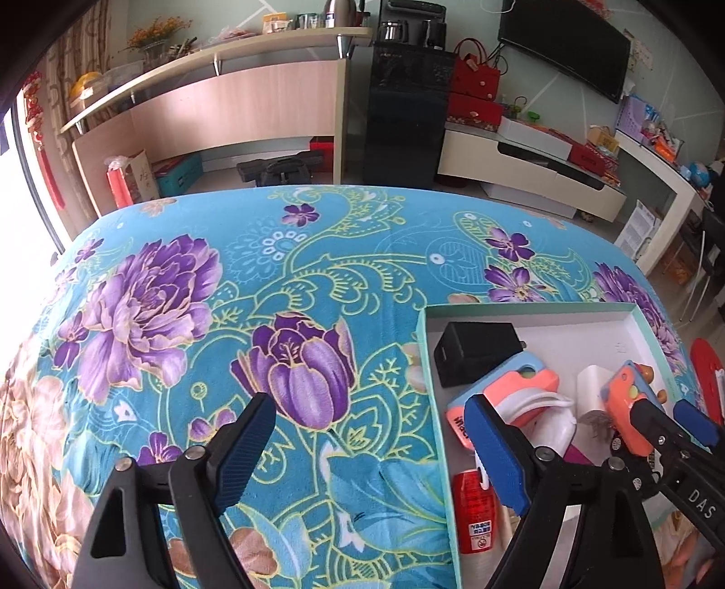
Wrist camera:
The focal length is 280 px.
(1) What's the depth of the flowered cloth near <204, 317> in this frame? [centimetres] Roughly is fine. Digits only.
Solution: 21
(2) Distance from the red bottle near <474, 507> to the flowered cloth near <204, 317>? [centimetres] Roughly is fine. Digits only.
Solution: 24
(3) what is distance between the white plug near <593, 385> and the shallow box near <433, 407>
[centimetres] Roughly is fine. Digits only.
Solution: 14
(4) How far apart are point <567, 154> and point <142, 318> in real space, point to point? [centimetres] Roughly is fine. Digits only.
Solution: 175
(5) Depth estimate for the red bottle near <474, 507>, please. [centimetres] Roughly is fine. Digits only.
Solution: 12
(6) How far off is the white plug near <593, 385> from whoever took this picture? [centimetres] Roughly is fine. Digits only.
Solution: 16
